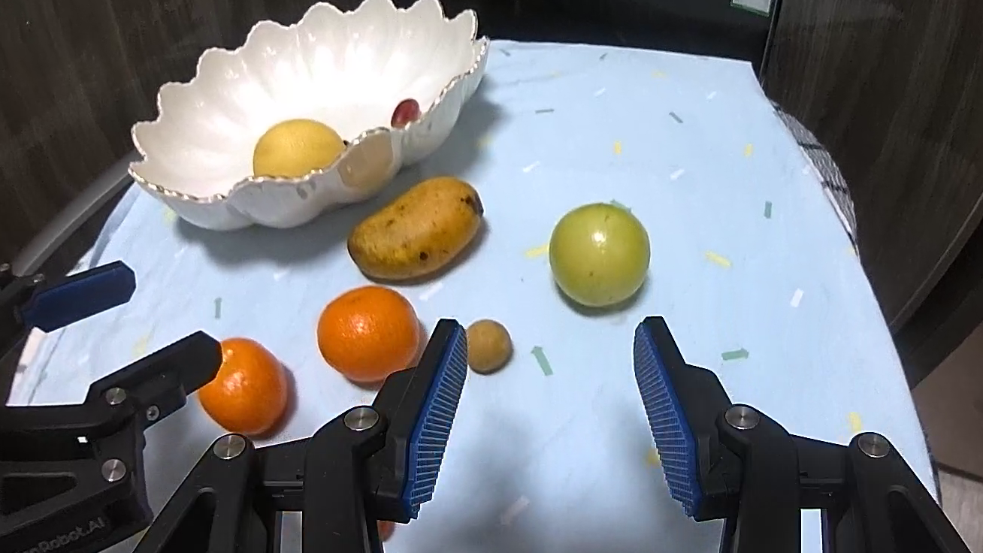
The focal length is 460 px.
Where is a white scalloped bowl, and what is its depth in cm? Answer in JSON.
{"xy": [190, 134], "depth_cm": 29.4}
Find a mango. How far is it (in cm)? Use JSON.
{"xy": [417, 237], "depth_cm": 22.3}
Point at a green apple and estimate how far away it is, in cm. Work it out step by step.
Pixel: (600, 255)
Endpoints: (595, 203), (604, 310)
Apparent span = sqrt((604 - 595)^2 + (310 - 203)^2) = 107 px
Physical span ≈ 5.0 cm
Depth = focal length * physical span / apparent span = 460 * 5.0 / 107 = 21.5 cm
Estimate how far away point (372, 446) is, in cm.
7.2
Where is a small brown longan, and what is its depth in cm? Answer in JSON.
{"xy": [488, 346], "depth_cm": 19.2}
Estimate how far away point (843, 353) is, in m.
0.187
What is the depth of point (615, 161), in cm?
30.8
